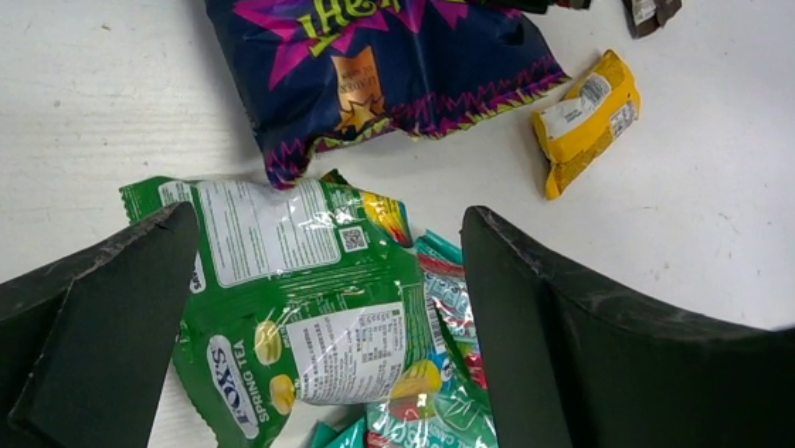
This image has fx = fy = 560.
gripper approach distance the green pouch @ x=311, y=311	1.8 cm
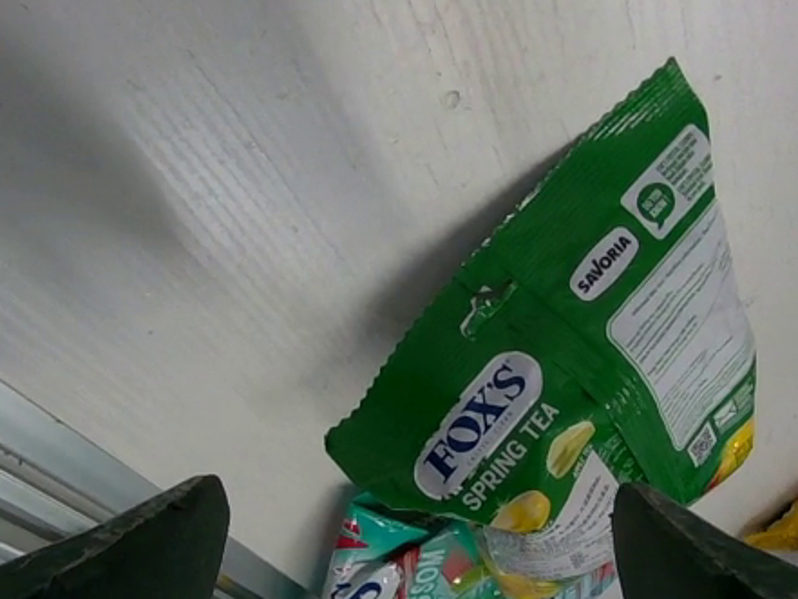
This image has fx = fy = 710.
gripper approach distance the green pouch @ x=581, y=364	4.3 cm
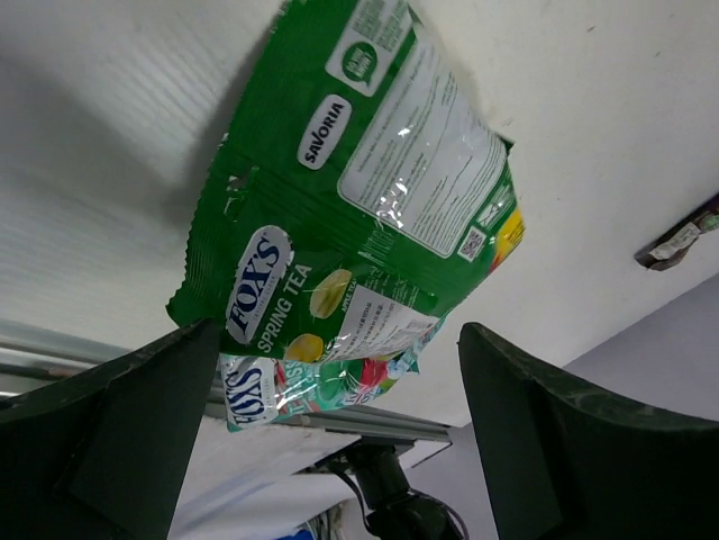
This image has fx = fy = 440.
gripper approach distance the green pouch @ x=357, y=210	1.6 cm
